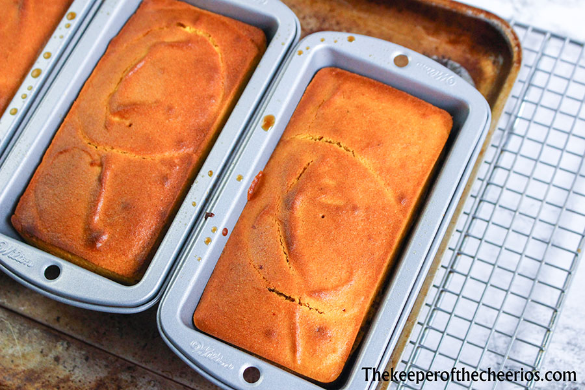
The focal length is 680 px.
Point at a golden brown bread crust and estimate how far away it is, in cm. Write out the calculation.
Pixel: (324, 223)
Opposite edges: (256, 353), (391, 88)
Size in pixels = √((391 − 256)² + (353 − 88)²) = 297 px
True size ≈ 12.9 cm
Distance from the camera = focal length × true size ÷ size in pixels = 680 × 12.9 ÷ 297 = 29.5 cm
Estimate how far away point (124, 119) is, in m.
0.308
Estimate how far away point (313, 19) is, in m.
0.349
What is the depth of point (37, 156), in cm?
31.0
